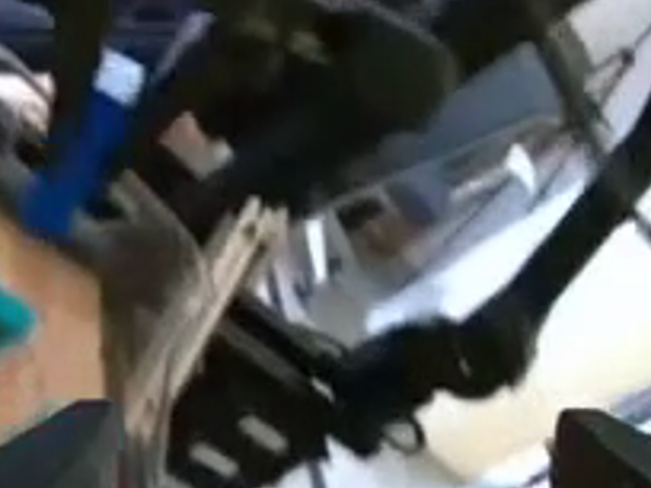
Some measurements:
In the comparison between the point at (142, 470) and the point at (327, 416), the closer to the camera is the point at (142, 470).
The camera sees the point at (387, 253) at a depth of 358.4 cm.
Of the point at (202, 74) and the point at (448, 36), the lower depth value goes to the point at (202, 74).
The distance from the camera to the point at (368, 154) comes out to 59.6 cm.
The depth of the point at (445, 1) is 55.2 cm.
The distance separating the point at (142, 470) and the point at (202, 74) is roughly 29.5 cm.
